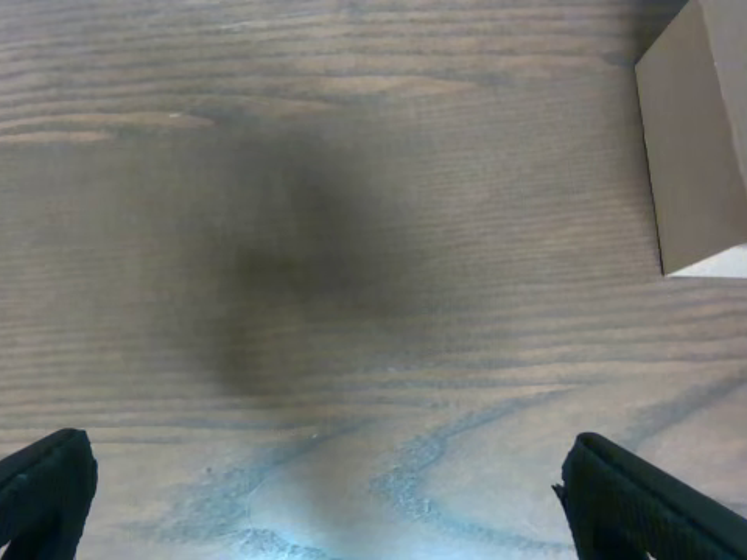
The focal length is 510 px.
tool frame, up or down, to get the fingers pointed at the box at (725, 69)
up

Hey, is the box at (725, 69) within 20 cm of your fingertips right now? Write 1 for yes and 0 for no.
0

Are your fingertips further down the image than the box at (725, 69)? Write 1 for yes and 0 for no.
1

